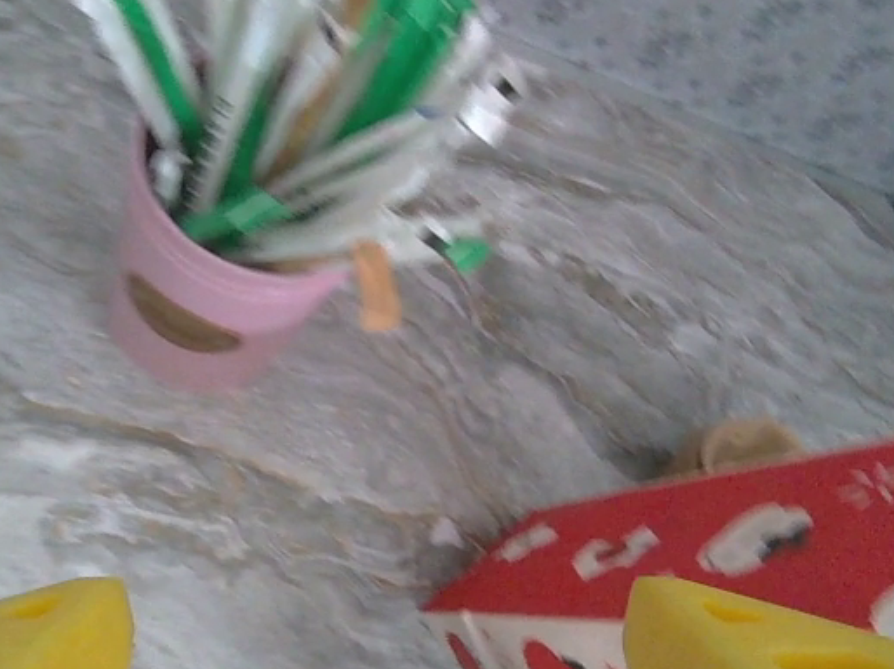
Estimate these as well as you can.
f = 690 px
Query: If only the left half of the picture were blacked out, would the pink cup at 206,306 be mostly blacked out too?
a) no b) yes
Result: b
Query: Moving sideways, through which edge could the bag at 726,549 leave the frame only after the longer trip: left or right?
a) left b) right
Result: a
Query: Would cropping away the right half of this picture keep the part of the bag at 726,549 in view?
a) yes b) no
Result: b
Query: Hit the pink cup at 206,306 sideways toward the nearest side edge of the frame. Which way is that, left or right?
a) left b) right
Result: a
